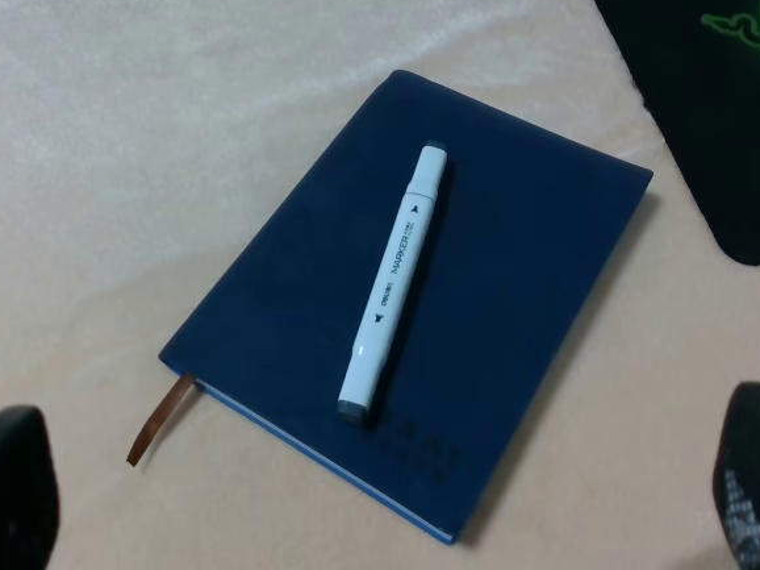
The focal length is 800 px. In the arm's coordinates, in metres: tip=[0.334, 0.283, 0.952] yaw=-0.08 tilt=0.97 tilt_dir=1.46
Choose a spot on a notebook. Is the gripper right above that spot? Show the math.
Notebook: pixel (517, 281)
Where the gripper would land: below the picture
Gap right in the picture ≈ 0.083 m
Gap up in the picture ≈ 0.150 m
Picture right, in the arm's axes = (cos(yaw), sin(yaw)) = (cos(-0.08), sin(-0.08)) = (0.997, -0.080)
Picture up, in the arm's axes = (-sin(yaw), cos(yaw)) = (0.080, 0.997)
Move = gap right · picture right + gap up · picture up = 0.083 · (0.997, -0.080) + 0.150 · (0.080, 0.997) = (0.095, 0.143) m
New position = tip + move = (0.334, 0.283) + (0.095, 0.143) = (0.429, 0.426) m
Length of the move = √(0.095² + 0.143²) = 0.172 m
Lined up (within 0.02 m)? 0.172 ≥ 0.02, so no
